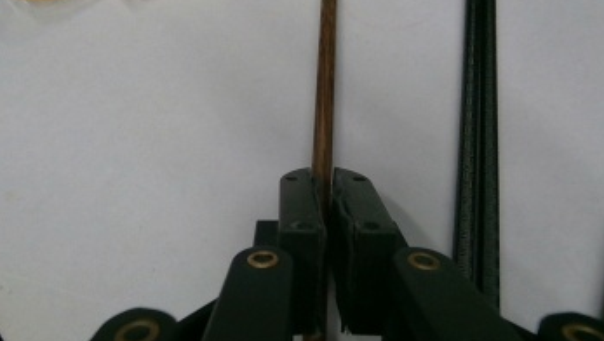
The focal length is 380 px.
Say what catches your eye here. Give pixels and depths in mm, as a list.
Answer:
- brown chopstick (324,84): 126 mm
- black chopstick (479,119): 119 mm

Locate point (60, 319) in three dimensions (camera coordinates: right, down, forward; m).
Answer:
(-0.068, 0.042, 0.103)

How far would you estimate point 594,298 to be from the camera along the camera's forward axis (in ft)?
0.34

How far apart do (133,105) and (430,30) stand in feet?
0.35

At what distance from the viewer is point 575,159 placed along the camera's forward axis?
0.383ft

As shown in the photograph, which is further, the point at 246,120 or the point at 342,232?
the point at 246,120

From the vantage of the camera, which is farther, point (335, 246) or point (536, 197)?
point (536, 197)

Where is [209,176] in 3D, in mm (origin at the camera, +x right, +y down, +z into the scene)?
(-29, 2, 117)

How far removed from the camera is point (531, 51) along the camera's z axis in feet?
0.42

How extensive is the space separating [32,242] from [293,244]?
0.09 meters

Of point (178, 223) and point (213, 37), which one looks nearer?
point (178, 223)

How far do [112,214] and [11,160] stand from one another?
0.04 m

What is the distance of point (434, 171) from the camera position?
116mm

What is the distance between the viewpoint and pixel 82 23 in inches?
5.40

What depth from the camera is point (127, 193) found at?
0.12m

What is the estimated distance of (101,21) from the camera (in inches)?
5.41

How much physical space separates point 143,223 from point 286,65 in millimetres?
69

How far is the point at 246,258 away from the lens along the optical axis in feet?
0.22
